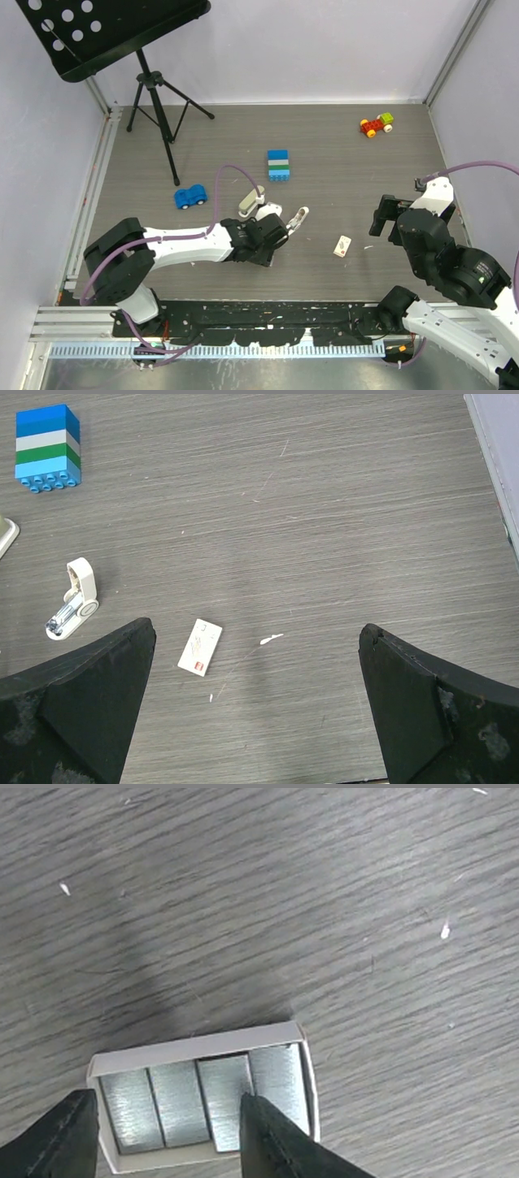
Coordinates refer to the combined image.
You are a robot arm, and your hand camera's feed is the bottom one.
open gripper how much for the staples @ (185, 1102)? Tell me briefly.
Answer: Close to 1.2cm.
